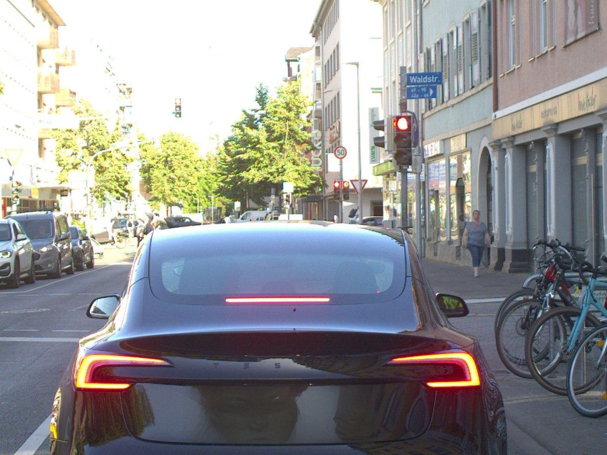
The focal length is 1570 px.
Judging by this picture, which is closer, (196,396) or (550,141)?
(196,396)

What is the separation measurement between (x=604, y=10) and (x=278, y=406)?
2427cm

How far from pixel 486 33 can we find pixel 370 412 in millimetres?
38146

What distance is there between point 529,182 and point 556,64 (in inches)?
169

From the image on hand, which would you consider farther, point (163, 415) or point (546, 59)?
point (546, 59)

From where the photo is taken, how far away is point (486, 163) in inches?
1731

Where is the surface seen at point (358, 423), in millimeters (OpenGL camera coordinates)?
(200, -712, -5755)

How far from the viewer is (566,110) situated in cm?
3239

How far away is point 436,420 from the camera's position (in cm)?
552

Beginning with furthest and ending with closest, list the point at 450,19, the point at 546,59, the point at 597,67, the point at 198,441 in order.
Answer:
the point at 450,19
the point at 546,59
the point at 597,67
the point at 198,441

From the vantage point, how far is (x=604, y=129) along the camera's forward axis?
99.1 feet

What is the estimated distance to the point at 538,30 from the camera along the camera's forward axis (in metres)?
36.0

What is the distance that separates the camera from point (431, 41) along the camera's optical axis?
56.6m

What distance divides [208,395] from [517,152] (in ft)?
111

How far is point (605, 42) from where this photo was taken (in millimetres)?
29217

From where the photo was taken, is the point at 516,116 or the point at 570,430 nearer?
the point at 570,430

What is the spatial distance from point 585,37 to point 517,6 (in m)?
8.50

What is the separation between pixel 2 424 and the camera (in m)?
11.4

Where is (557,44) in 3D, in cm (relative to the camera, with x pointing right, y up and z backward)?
(552, 395, -3432)

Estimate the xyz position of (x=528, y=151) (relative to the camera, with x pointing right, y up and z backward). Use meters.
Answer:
(5.33, 1.78, -37.34)

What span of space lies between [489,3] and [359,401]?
126 feet

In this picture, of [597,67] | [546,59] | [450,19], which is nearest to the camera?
[597,67]

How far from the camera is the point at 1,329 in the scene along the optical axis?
2055 centimetres
